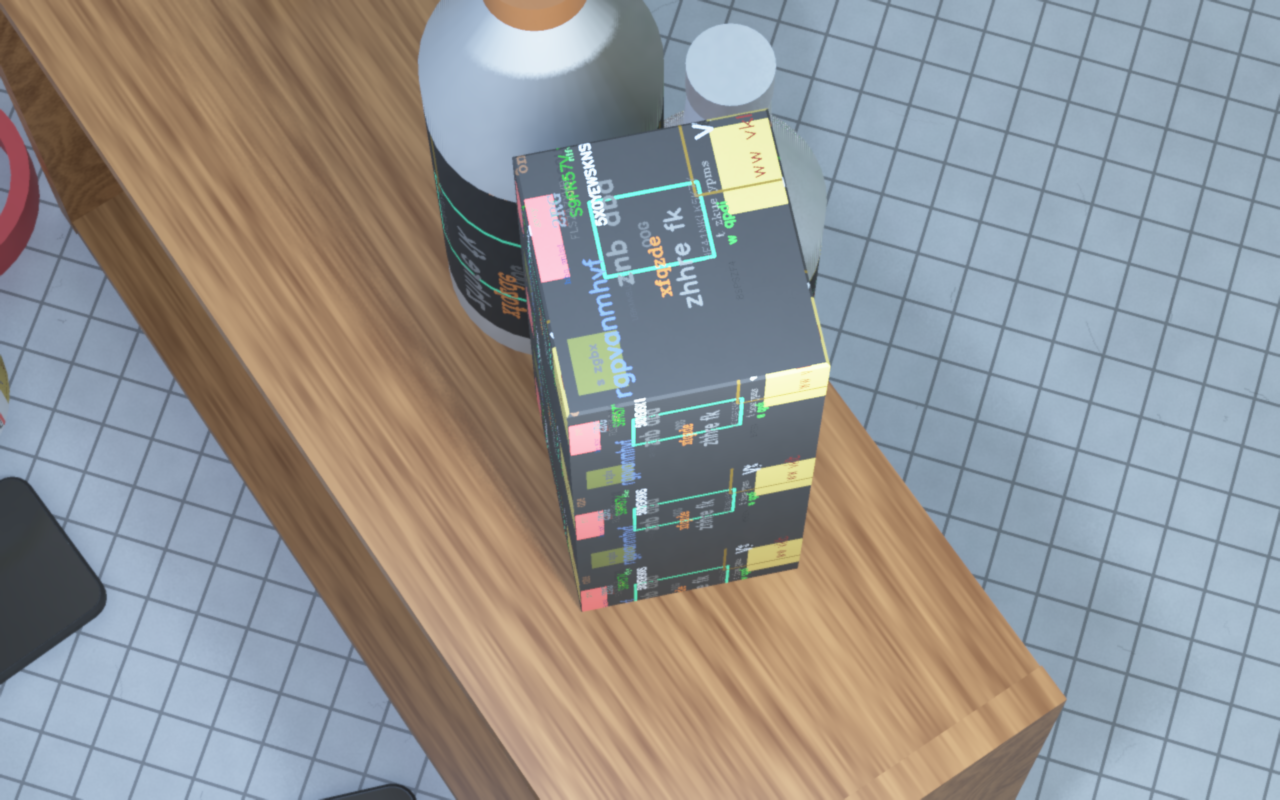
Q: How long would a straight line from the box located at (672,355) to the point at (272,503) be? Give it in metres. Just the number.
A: 0.52
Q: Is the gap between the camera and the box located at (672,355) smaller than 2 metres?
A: yep
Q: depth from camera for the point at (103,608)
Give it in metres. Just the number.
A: 1.32
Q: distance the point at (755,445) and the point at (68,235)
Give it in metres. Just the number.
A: 0.58
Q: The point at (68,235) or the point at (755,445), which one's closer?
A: point at (755,445)
